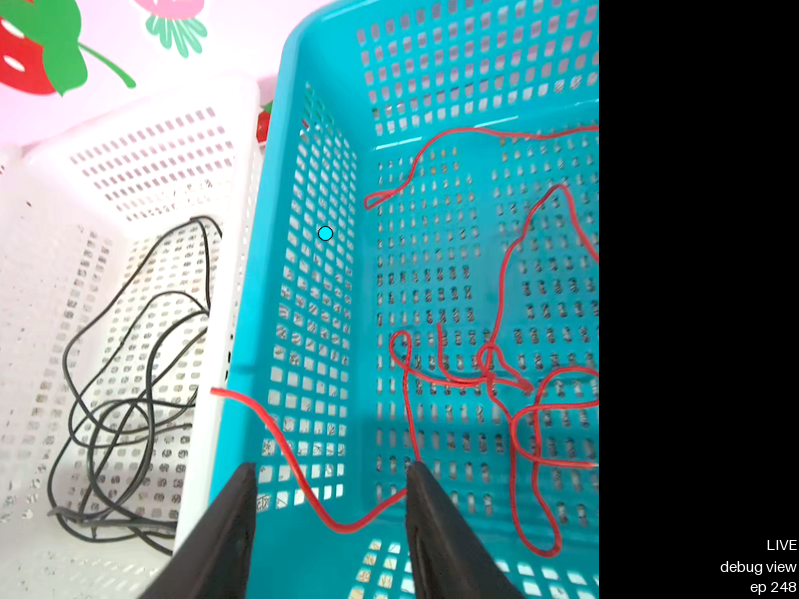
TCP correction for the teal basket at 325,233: left 0.6 cm, then up 1.9 cm
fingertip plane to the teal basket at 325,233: 16.2 cm
